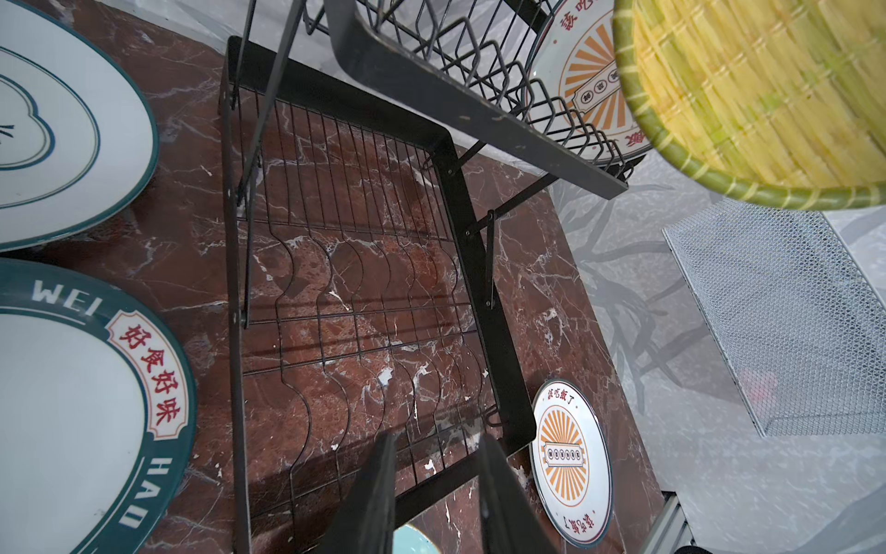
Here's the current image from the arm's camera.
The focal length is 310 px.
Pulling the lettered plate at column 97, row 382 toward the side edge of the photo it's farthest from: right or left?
right
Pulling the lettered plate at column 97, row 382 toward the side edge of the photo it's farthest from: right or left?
right
